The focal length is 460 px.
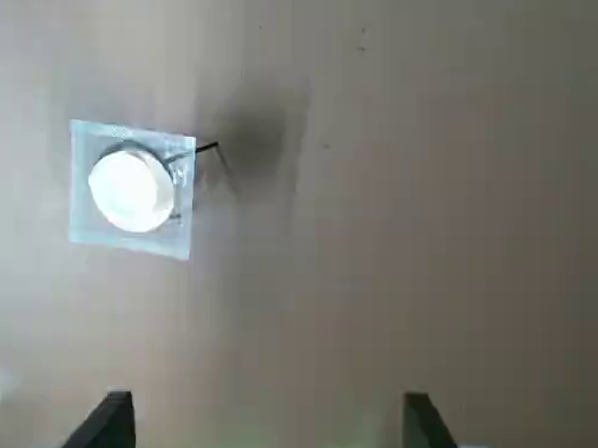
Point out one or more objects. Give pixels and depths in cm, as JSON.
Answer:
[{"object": "crucible", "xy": [132, 189], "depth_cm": 44.9}]

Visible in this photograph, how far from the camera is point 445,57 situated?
531 mm

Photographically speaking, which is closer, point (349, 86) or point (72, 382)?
point (349, 86)

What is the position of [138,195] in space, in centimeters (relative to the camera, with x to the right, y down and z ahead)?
(-15.8, -2.8, 45.1)

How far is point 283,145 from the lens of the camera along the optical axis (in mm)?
566

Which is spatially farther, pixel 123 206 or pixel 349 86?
pixel 349 86

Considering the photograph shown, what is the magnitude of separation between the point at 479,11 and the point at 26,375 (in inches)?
30.77

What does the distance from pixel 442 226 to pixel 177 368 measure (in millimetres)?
418

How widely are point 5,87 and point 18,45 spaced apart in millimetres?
55

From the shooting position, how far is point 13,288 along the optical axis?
634 millimetres

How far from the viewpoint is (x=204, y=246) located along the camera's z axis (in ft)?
1.98

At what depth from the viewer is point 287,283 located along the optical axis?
609 mm

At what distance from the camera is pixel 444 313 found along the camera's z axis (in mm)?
609

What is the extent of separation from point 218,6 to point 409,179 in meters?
0.30

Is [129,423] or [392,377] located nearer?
[129,423]

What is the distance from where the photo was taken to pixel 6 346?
0.66 m

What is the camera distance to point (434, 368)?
62.9 centimetres

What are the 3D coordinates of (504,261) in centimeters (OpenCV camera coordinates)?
(26.5, 4.8, 58.7)
